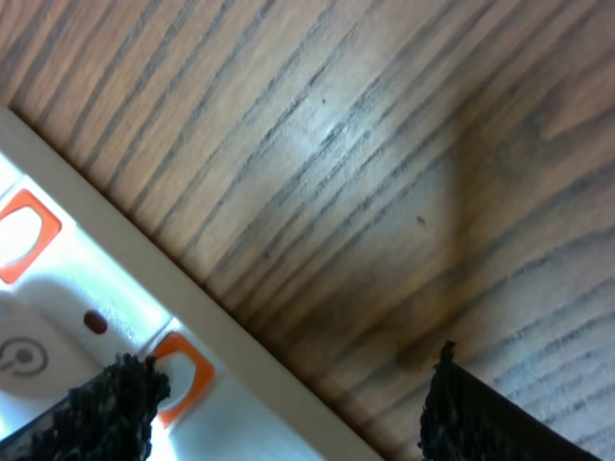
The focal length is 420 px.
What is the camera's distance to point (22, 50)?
0.393 ft

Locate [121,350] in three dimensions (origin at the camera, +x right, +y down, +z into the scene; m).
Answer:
(-0.047, 0.030, 0.103)

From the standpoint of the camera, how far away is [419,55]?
3.75 inches

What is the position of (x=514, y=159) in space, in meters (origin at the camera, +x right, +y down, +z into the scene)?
(0.047, -0.016, 0.095)

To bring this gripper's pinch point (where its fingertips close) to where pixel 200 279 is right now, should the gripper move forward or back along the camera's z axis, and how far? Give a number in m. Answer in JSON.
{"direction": "forward", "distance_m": 0.027}

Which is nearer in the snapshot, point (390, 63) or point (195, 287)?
point (390, 63)

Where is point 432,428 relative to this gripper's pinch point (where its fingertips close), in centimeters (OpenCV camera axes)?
(3.2, 1.1, 0.0)

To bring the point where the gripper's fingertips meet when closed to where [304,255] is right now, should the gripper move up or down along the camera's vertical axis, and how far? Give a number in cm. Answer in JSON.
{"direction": "up", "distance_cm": 2.8}

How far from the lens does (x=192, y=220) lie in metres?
0.118

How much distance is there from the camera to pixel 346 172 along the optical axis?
0.105 m

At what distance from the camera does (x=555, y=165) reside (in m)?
0.094

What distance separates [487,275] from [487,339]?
0.056 ft

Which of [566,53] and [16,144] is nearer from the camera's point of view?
[566,53]

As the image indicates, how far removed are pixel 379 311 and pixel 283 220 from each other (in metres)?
0.035

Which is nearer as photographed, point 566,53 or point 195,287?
point 566,53

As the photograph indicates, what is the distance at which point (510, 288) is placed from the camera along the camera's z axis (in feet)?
0.336

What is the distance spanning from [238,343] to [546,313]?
78 millimetres

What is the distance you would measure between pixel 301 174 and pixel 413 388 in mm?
65

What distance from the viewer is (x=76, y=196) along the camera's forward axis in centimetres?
11.2

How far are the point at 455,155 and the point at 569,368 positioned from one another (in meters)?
0.059

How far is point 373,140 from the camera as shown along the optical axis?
0.102 m

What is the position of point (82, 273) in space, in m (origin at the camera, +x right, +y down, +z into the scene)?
(-0.057, 0.011, 0.103)

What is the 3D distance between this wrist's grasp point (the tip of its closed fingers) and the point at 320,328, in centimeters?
2.4

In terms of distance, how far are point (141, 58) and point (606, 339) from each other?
138 millimetres

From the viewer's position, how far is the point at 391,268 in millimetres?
108
